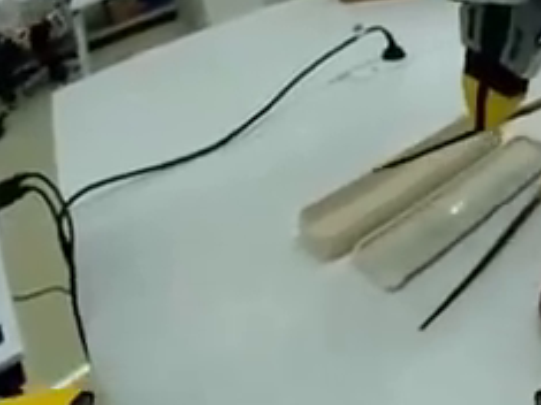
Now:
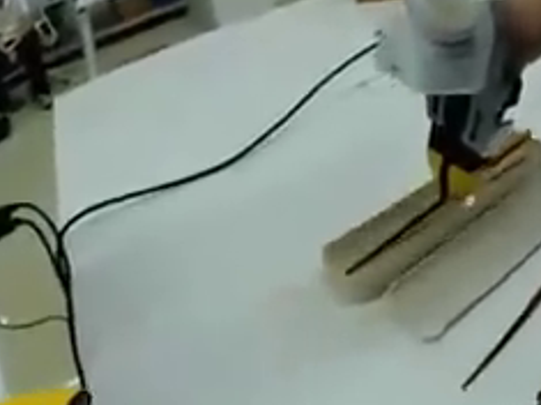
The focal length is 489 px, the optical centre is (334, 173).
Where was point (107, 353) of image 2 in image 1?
[106, 309]
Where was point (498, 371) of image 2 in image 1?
[453, 314]
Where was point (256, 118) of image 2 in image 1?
[244, 107]
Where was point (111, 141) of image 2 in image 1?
[108, 130]
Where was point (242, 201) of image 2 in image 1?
[230, 177]
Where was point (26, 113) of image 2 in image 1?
[20, 115]
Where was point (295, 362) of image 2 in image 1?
[274, 309]
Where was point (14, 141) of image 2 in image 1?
[8, 141]
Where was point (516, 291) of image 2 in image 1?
[473, 247]
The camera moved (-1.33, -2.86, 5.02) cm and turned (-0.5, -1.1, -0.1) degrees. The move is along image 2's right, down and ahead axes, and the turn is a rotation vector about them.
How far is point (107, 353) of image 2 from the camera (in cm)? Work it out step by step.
Match in image 1: (106, 309)
Lens distortion: too large to triangulate
Depth ≈ 35.3 cm
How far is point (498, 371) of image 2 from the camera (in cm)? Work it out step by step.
Match in image 1: (453, 314)
Lens distortion: too large to triangulate
Depth ≈ 28.5 cm
